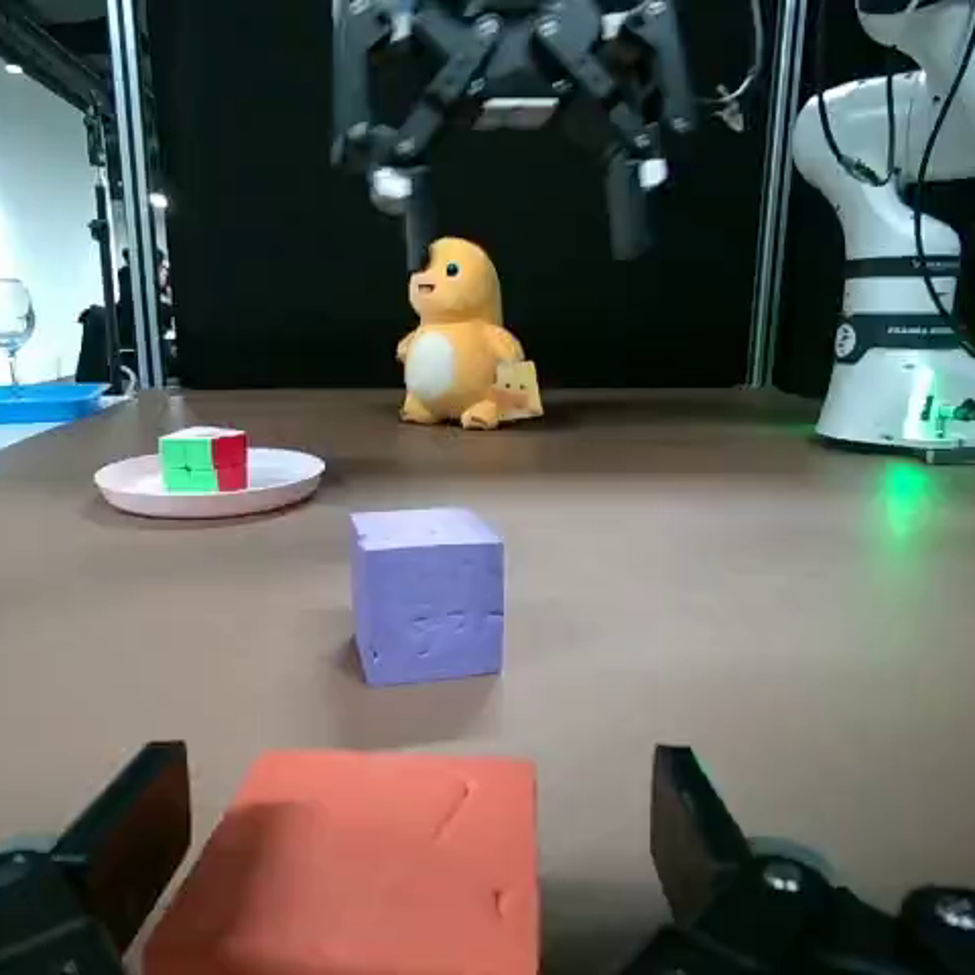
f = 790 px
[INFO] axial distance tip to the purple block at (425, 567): 0.171 meters.
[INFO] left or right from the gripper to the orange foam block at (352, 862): Left.
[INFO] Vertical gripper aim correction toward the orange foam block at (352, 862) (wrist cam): Down.
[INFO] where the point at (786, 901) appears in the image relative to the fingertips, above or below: Below.
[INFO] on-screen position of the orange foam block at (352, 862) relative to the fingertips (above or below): Below.
